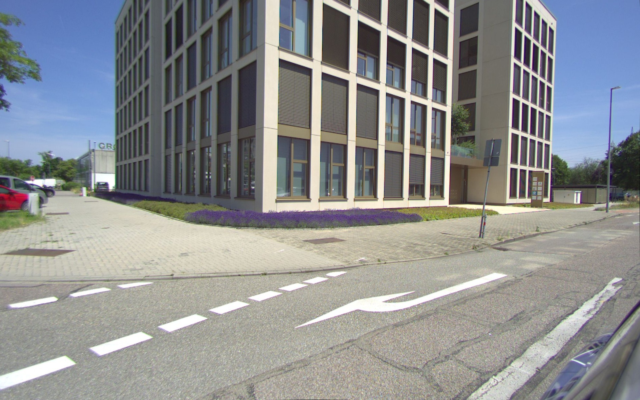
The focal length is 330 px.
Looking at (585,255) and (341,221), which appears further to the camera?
(341,221)

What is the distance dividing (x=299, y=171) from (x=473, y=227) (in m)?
8.68

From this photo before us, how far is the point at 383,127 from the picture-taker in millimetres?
20762

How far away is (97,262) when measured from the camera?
6890 millimetres

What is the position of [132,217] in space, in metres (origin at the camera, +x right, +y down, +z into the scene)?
(-8.17, 0.91, 14.76)

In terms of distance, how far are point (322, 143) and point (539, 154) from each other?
33.5 m

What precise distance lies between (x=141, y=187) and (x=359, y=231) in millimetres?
29029

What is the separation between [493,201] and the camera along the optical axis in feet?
114

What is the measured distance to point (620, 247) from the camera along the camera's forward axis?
9926 mm

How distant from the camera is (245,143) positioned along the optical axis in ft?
58.5

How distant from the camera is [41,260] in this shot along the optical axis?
22.5 ft

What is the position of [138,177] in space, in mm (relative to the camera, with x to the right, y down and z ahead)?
(-19047, -1887, 35583)

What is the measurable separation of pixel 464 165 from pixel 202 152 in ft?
93.6

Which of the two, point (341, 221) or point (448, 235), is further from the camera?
point (341, 221)

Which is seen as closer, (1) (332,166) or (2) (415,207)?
(1) (332,166)

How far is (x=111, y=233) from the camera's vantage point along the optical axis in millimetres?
10136

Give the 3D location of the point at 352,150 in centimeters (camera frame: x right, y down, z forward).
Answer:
(208, -253, 1900)

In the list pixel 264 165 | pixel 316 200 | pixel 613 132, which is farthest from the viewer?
pixel 613 132

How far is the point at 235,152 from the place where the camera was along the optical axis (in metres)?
17.5

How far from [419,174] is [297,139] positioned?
34.9ft

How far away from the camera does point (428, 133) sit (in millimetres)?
24021

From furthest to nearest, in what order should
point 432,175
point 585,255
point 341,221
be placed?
1. point 432,175
2. point 341,221
3. point 585,255

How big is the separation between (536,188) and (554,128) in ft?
50.3
